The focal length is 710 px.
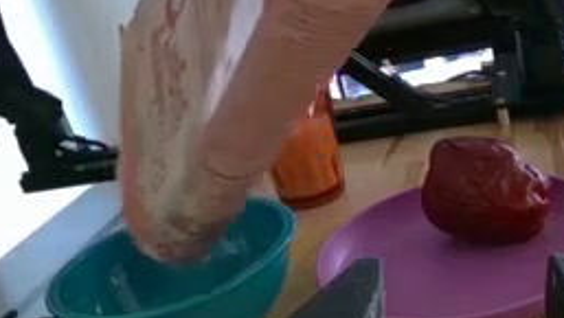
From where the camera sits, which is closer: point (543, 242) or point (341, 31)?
point (341, 31)

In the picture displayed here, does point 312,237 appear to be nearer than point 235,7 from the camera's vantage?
No

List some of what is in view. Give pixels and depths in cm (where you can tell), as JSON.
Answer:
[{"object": "red fruit", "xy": [490, 191], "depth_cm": 44.3}, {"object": "purple plate", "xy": [464, 270], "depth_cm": 45.4}, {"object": "orange cup", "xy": [310, 159], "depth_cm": 63.8}, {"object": "teal bowl", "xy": [172, 290]}]

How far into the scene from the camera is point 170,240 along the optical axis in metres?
0.414

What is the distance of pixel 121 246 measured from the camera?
1.674 feet

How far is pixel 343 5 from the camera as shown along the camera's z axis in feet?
0.924

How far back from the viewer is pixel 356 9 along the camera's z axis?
28.3cm

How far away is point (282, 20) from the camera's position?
0.292 metres

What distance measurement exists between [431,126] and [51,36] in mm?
2989

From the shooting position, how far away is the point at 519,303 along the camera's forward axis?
375mm

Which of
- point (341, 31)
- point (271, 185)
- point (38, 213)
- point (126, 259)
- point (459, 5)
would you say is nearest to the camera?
point (341, 31)

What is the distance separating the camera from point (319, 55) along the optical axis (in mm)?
304

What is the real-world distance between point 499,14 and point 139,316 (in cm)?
48.1

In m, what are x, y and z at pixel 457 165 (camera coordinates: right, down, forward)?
(0.115, 0.004, 0.456)

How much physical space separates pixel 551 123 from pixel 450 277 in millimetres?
304

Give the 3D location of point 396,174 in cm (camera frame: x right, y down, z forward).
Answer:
(10.9, 1.4, 66.6)

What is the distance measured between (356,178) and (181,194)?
32.5cm

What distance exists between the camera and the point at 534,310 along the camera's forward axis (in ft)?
1.233
